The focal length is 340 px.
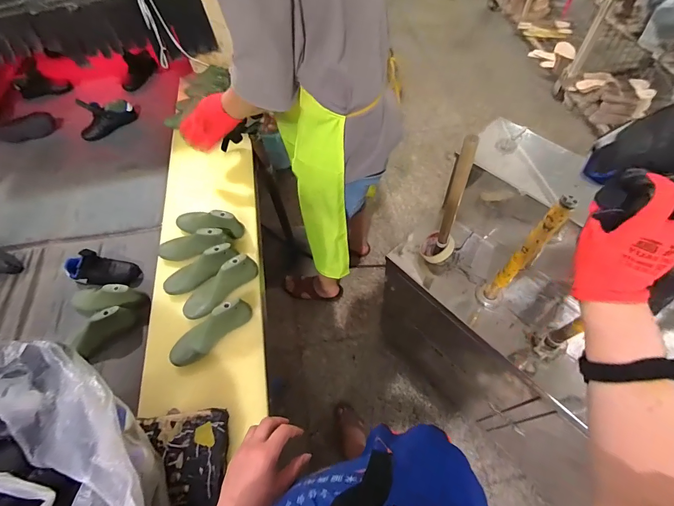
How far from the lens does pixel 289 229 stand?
148.0 cm

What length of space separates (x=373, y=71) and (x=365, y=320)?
1034 mm

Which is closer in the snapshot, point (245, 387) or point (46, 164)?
point (245, 387)

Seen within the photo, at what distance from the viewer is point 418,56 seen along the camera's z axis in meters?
2.466

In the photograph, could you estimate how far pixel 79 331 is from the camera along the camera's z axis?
815mm

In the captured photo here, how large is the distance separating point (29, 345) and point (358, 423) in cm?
109.9

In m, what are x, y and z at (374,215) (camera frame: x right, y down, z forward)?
(0.210, -0.212, 1.894)

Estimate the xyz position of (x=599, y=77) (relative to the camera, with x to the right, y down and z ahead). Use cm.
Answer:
(155.0, -103.4, 199.4)

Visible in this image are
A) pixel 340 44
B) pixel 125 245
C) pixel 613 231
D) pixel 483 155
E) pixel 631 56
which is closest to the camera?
pixel 613 231

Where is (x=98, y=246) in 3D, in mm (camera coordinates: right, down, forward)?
(-737, -21, 1046)

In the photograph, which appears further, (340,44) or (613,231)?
(340,44)

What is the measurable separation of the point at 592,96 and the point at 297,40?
2028 millimetres

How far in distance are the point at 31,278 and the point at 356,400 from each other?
1161 millimetres

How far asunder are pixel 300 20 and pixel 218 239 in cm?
50.6

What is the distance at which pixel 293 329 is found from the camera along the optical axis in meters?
1.484

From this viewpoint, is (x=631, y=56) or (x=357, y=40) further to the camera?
(x=631, y=56)

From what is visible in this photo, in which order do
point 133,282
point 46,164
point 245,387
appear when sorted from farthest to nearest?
1. point 46,164
2. point 133,282
3. point 245,387

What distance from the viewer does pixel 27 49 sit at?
1101mm

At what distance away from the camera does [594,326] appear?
36.5cm

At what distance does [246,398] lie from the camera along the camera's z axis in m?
0.711

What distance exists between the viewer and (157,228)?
1.014 meters

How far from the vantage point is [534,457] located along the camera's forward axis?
3.962 ft

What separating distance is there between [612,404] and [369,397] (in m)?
1.126
